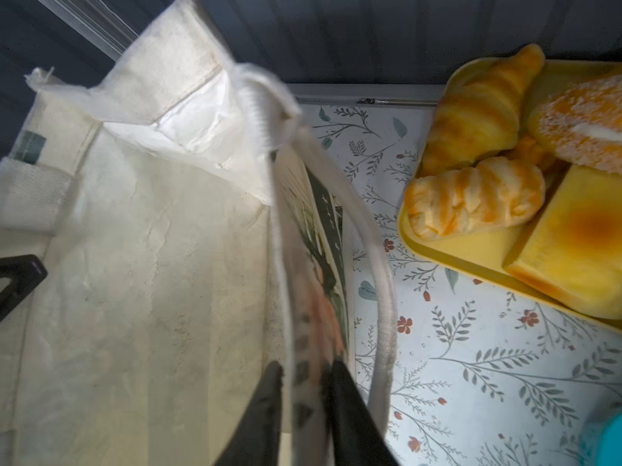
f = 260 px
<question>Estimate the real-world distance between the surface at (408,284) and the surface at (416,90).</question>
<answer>Around 23 cm</answer>
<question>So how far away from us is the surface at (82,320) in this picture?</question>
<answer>Around 18 cm</answer>
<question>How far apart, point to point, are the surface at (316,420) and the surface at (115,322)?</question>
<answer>Around 20 cm</answer>
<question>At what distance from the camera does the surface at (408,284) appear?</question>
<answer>Around 28 cm</answer>
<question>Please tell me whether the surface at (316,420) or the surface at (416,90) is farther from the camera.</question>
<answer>The surface at (416,90)</answer>
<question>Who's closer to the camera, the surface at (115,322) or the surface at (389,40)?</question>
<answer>The surface at (115,322)</answer>
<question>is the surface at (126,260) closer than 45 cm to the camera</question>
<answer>Yes</answer>
